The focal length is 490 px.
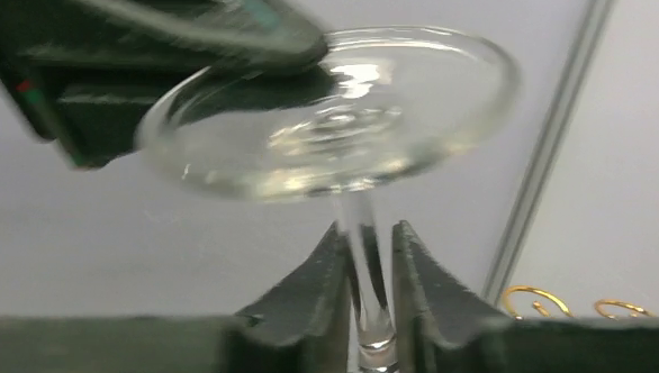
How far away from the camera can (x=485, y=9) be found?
634 millimetres

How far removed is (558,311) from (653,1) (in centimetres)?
47.7

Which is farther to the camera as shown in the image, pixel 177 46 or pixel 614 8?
pixel 614 8

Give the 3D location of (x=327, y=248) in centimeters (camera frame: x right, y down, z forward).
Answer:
(0.0, 1.5, 11.6)

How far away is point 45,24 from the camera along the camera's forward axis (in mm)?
120

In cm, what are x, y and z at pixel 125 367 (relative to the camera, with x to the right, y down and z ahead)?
(-1.4, 1.2, 3.4)

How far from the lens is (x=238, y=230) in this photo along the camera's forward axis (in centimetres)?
66.4

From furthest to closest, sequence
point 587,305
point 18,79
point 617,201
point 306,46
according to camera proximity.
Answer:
point 587,305
point 617,201
point 18,79
point 306,46

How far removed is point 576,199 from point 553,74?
19.7 centimetres

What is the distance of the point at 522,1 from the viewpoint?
64.6 cm

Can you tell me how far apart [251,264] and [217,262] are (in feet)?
0.152

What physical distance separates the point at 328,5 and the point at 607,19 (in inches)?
16.75

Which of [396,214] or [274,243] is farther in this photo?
[396,214]

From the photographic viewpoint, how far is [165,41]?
0.369 ft

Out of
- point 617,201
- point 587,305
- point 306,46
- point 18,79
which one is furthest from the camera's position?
point 587,305

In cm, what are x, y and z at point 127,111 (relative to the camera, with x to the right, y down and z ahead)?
(-5.3, -2.0, 13.5)

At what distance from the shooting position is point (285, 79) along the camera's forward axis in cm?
11.0

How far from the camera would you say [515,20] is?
65.6 cm

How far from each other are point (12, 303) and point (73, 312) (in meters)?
0.064

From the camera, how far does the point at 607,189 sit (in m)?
0.666

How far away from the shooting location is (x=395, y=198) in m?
0.723

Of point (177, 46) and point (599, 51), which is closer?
point (177, 46)
